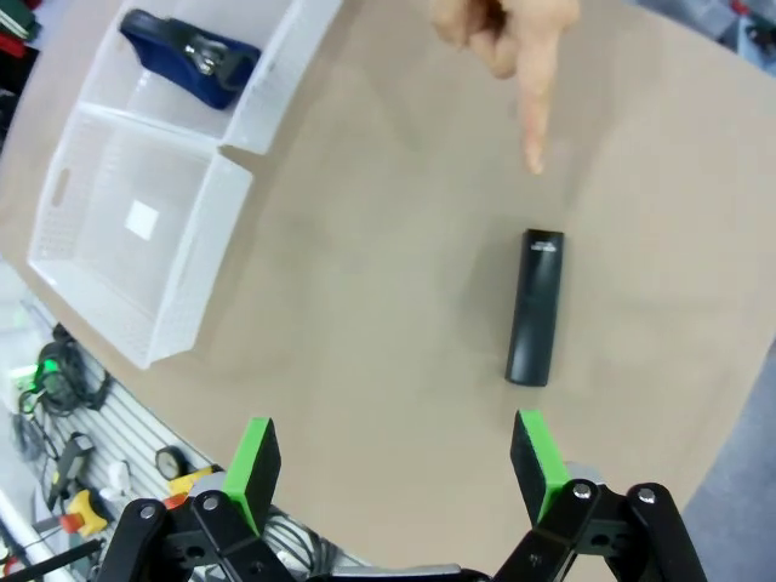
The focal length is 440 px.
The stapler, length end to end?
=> 4.4 in
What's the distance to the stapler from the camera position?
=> 11.7 in
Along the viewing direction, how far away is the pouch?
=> 13.0 in
